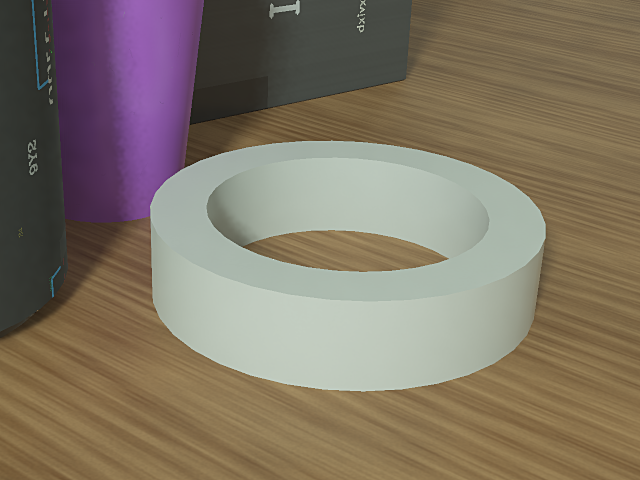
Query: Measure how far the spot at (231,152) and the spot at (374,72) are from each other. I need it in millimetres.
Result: 160
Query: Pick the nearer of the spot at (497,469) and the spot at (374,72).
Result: spot at (497,469)
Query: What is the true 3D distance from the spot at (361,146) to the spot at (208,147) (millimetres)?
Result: 82
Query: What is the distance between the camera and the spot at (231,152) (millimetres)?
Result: 330
